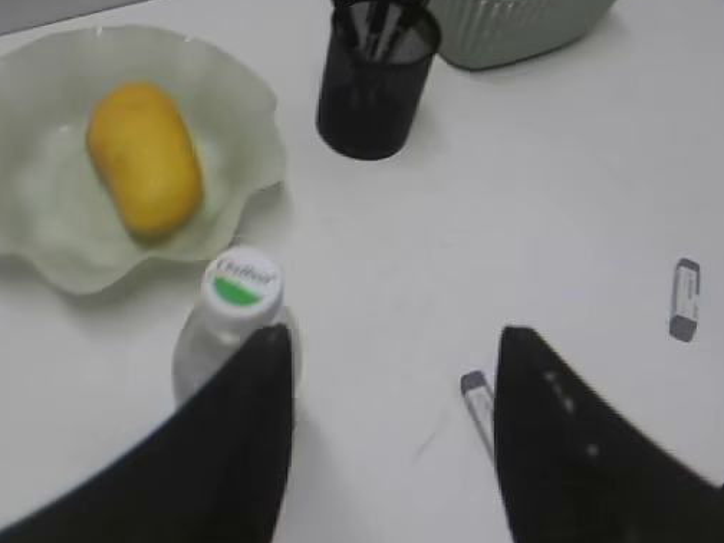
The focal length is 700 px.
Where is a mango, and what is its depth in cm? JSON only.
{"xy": [140, 145], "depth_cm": 45.6}
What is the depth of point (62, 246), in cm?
45.4
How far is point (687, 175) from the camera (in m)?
0.60
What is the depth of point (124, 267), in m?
0.42
